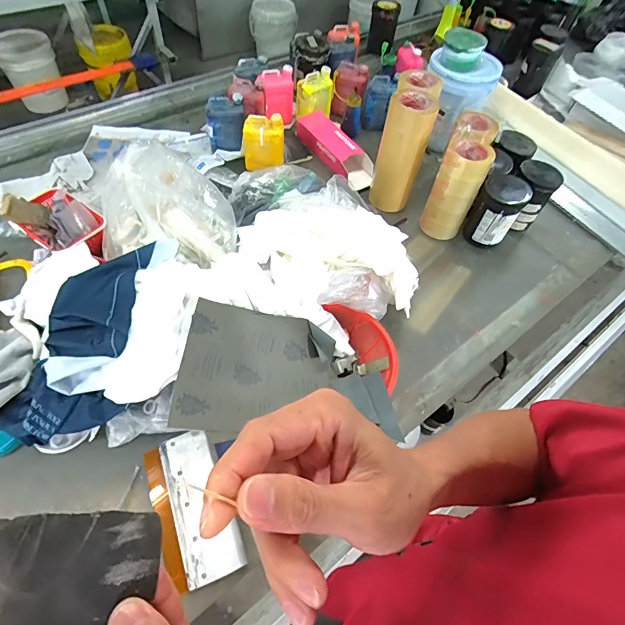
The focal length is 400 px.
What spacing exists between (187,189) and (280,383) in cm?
50.2

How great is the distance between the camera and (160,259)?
776mm

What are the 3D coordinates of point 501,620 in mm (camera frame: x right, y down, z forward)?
(115, 188, 241)

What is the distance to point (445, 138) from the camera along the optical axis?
120.0 cm

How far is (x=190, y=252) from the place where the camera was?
2.855 feet

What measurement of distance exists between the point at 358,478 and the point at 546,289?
3.323 ft

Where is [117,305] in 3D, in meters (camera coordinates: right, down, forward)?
(-0.346, -0.013, 0.705)

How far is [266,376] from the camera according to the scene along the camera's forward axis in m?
0.710

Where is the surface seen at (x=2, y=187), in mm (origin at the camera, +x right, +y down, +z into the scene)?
(-808, -326, 1033)

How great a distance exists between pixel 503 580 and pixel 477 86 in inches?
48.28

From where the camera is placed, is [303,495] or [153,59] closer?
[303,495]

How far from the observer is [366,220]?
34.02 inches

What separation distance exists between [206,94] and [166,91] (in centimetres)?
13.7

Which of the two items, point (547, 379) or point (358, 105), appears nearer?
point (547, 379)

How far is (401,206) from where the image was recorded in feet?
3.693

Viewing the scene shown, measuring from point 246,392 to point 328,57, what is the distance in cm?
112.7

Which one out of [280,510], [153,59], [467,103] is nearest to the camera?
[280,510]

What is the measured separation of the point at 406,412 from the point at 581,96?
65.06 inches

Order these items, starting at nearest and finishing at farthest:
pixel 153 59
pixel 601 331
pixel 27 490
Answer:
1. pixel 27 490
2. pixel 601 331
3. pixel 153 59

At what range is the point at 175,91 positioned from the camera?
134.2 centimetres

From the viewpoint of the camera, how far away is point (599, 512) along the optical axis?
25.2cm

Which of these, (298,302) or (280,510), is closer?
(280,510)

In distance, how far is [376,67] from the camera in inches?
52.57
